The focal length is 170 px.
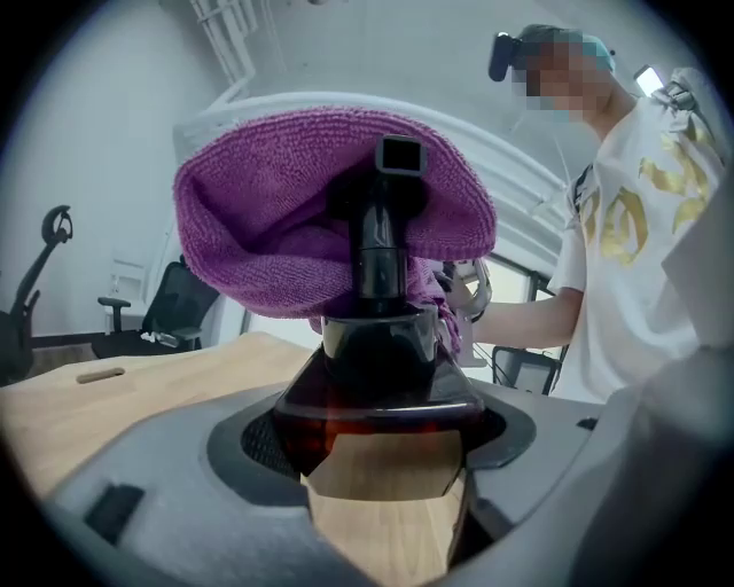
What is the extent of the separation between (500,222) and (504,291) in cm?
68.5

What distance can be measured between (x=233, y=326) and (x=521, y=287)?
2757mm

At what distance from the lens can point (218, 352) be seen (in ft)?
1.38

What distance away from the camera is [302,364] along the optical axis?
1.897 feet

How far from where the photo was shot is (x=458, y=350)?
0.14 metres

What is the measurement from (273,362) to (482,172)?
1486 millimetres

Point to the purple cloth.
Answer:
(287,217)

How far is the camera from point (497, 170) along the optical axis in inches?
31.78

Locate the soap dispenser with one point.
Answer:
(379, 377)

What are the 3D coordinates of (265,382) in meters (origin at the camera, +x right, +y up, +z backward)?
(-0.287, -0.235, -0.390)

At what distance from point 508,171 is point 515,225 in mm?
614

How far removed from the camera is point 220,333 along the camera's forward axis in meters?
1.04

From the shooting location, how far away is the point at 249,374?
392 mm

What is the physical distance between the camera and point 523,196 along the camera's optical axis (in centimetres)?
90.7

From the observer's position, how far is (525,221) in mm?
1136

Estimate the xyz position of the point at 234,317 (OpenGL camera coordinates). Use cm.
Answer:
(-110.4, -18.3, -116.2)
